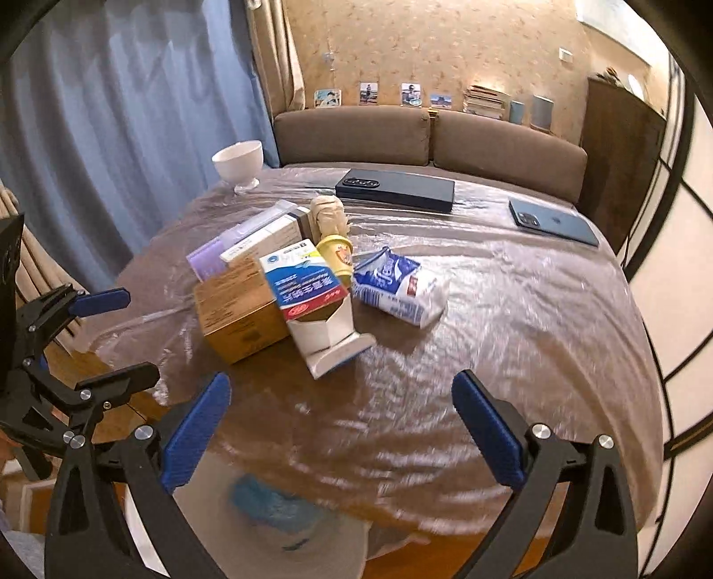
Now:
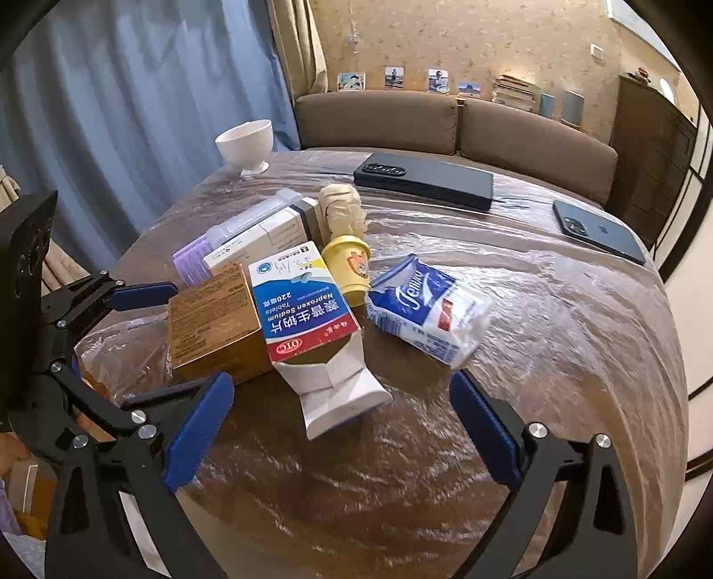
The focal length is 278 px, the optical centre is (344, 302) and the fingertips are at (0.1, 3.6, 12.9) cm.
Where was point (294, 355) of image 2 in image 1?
[302, 315]
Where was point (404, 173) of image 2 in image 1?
[378, 184]
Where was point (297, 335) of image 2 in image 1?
[304, 302]
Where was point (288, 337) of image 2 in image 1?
[297, 303]
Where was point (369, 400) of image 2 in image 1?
[359, 343]
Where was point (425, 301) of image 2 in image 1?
[396, 277]
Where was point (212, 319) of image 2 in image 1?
[235, 297]
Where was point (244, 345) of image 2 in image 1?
[262, 313]
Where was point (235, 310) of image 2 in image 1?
[253, 289]
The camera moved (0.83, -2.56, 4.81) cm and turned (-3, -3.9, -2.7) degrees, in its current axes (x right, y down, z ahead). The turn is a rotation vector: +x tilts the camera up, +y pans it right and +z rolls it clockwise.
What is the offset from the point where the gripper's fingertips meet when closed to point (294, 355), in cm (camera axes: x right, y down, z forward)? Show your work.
In image 1: (302, 315)
Lens distortion: small
Corrected for the turn = (302, 315) rotated by (3, 3.9, 2.7) degrees = (321, 299)
Parallax in y = 299 − 355 = -56 px
Pixels from centre = 299 − 302 = -3 px
Depth = (focal length × move down − pixels from centre × move ahead) ÷ parallax = (278 × (-2.56) − (-3) × 4.81) ÷ (-56) = (-711.68 − (-14.43)) ÷ (-56) = -697.25 ÷ (-56) = 12.5 cm
Right of the camera = (x − centre x) × depth ÷ focal length = (294 − 344) × 12.5 ÷ 278 = -2.2 cm
Down from the camera = (y − centre y) × depth ÷ focal length = (355 − 302) × 12.5 ÷ 278 = 2.4 cm
From the fingertips = (right, down, depth) − fingertips = (-2.2, 2.4, 12.5) − (0.1, 3.6, 12.9) = (-2.3, -1.2, -0.4) cm
If I closed now, would that point be between the fingertips? maybe
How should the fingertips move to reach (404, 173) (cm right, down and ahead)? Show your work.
In image 1: (378, 184)
Lens distortion: small
Corrected for the turn = (378, 184) rotated by (3, 3.9, 2.7) degrees = (405, 167)
Parallax in y = 167 − 173 = -6 px, too small to triangulate
Depth ≈ 26.8 cm
Right of the camera ≈ 6.4 cm
Down from the camera ≈ -13.7 cm
From the fingertips = (right, down, depth) − fingertips = (6.4, -13.7, 26.8) − (0.1, 3.6, 12.9) = (6.3, -17.3, 13.9) cm
If I closed now, would that point be between the fingertips? no
